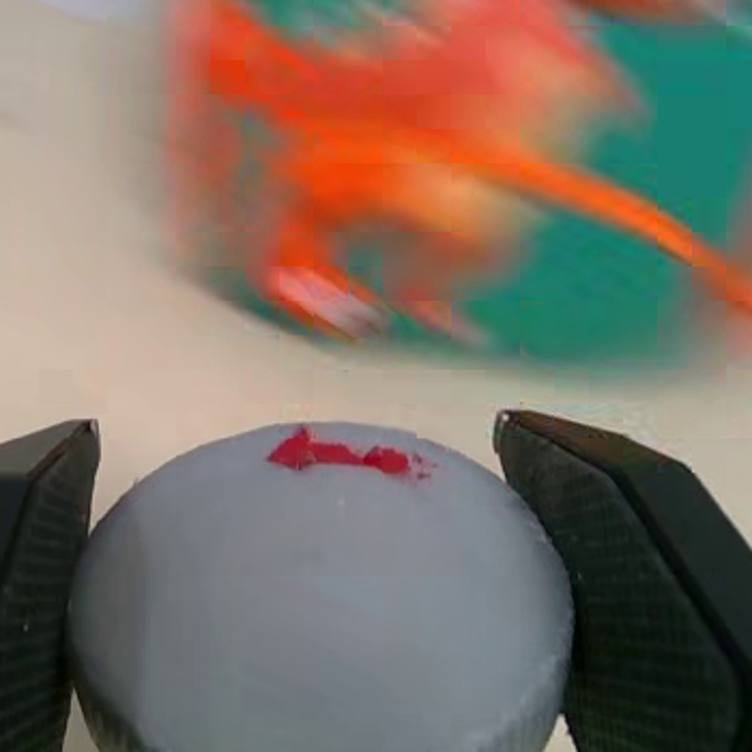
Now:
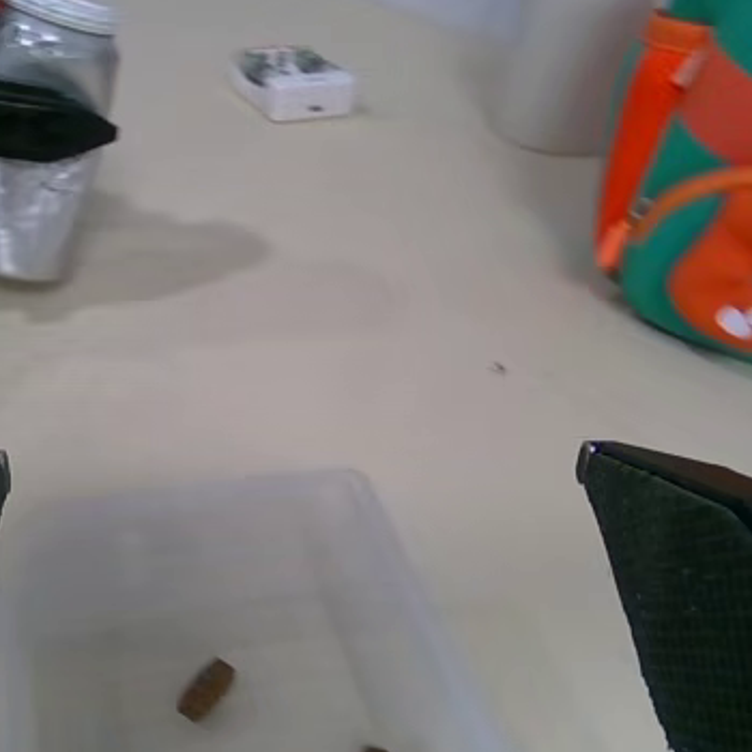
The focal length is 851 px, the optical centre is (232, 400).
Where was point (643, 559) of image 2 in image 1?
on the gripper
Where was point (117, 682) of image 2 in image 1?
out of view
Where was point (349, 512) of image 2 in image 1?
out of view
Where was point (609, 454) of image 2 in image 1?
on the gripper
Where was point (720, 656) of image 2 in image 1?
on the gripper
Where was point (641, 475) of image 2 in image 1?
on the gripper
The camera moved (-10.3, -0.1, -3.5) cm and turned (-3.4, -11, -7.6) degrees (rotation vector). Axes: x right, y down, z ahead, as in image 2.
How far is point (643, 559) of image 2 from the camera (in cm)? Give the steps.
In image 1: it moves with the camera, so can't triangulate
Estimated depth ≈ 8.9 cm
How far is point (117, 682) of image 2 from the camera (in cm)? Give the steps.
In image 1: out of view, so can't triangulate
Estimated depth ≈ 23.7 cm
